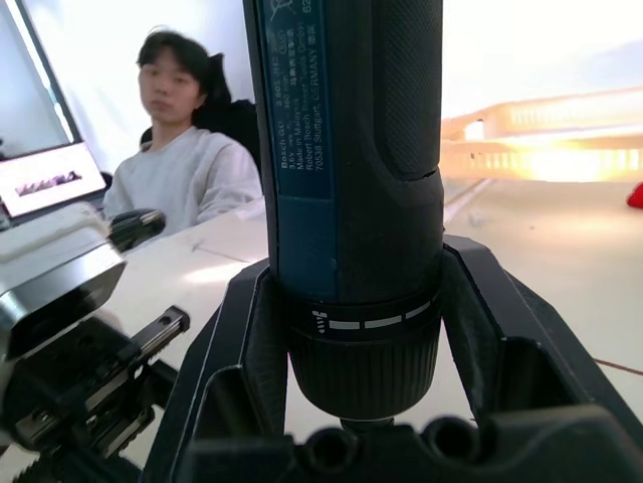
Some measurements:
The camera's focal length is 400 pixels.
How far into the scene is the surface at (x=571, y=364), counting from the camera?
The camera sees the surface at (x=571, y=364) at a depth of 5.8 centimeters.
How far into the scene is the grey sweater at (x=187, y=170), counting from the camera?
The camera sees the grey sweater at (x=187, y=170) at a depth of 95.1 centimeters.
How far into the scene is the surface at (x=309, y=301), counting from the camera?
The camera sees the surface at (x=309, y=301) at a depth of 7.9 centimeters.
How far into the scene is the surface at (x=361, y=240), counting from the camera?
The camera sees the surface at (x=361, y=240) at a depth of 7.2 centimeters.
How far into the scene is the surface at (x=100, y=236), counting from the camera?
The camera sees the surface at (x=100, y=236) at a depth of 12.7 centimeters.
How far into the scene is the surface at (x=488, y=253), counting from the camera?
The camera sees the surface at (x=488, y=253) at a depth of 7.9 centimeters.
